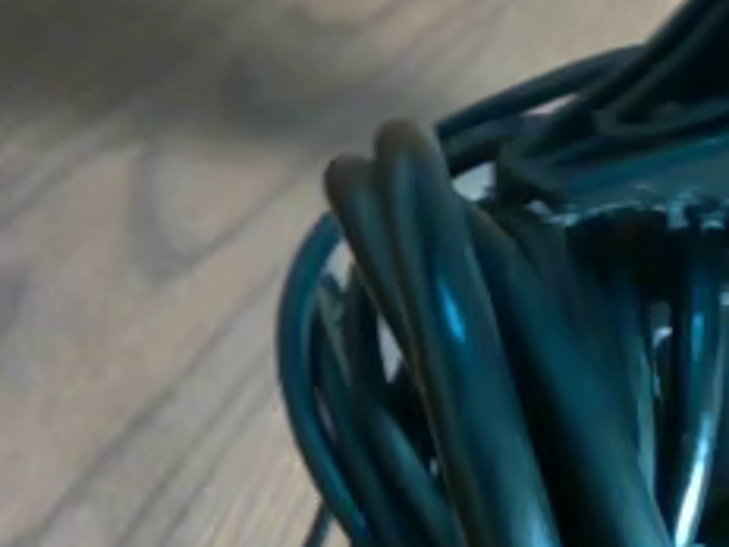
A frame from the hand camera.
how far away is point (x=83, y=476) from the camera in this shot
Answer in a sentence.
Point (x=83, y=476) sits 0.362 m from the camera.
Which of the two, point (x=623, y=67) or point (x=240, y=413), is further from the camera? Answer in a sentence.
For point (x=623, y=67) versus point (x=240, y=413), the deeper object is point (x=240, y=413).
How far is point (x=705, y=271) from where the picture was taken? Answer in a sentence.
Point (x=705, y=271) sits 0.107 m from the camera.
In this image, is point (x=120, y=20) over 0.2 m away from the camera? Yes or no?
Yes
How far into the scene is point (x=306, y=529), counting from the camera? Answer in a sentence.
By my estimate, point (x=306, y=529) is 0.400 m from the camera.
